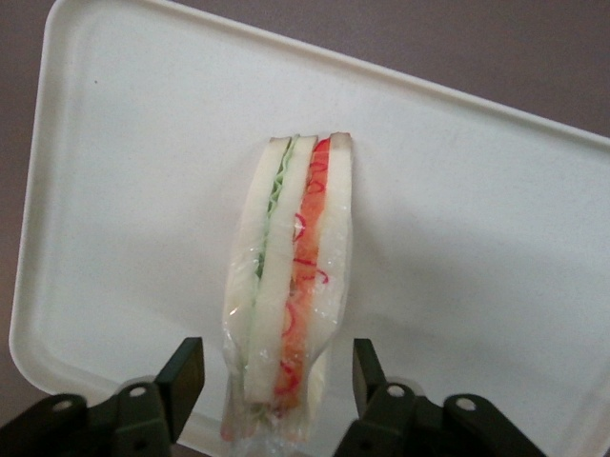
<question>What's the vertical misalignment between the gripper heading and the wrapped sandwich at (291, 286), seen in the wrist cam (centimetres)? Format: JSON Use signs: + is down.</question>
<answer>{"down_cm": -3.4}</answer>
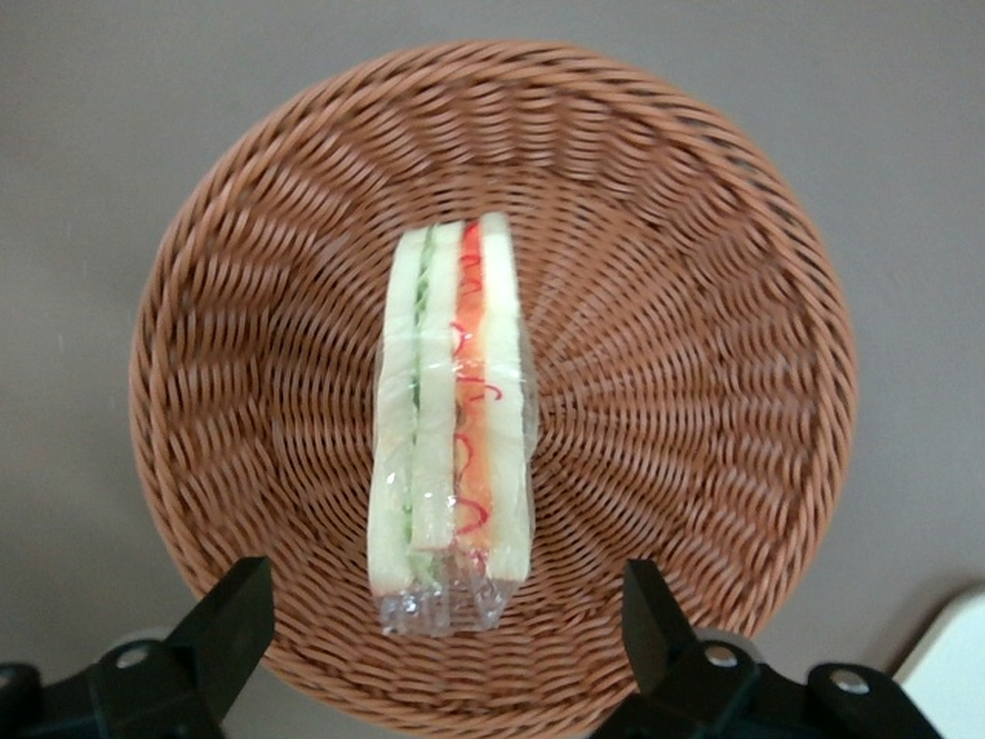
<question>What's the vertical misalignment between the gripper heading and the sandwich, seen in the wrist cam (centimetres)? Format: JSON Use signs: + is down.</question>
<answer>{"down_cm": -3.4}</answer>
